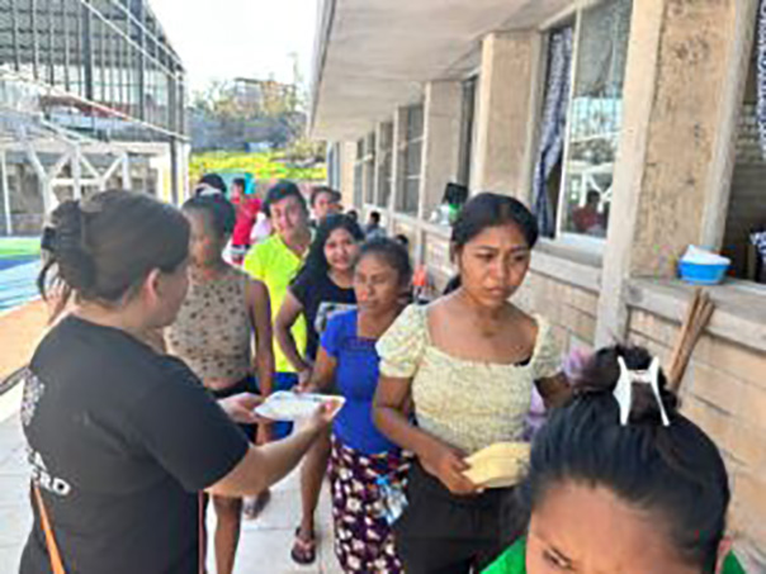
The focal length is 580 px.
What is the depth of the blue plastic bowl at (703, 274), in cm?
248.6
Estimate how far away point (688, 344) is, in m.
2.14
